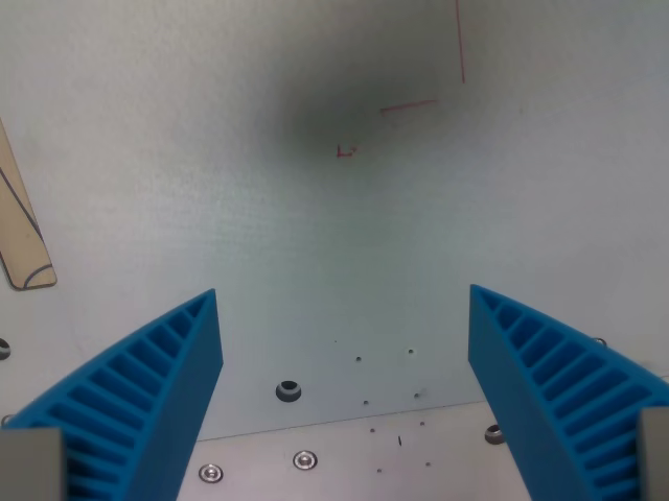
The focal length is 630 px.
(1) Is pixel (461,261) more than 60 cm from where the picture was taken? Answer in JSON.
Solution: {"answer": false}
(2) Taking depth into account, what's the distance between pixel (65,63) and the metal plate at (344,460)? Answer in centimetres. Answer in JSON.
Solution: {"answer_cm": 32.7}
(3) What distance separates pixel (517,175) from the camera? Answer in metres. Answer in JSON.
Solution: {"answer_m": 0.393}
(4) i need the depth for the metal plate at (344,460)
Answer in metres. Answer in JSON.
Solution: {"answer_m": 0.478}
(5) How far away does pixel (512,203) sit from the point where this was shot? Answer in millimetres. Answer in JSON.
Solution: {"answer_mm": 400}
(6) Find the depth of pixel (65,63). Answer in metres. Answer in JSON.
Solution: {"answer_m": 0.359}
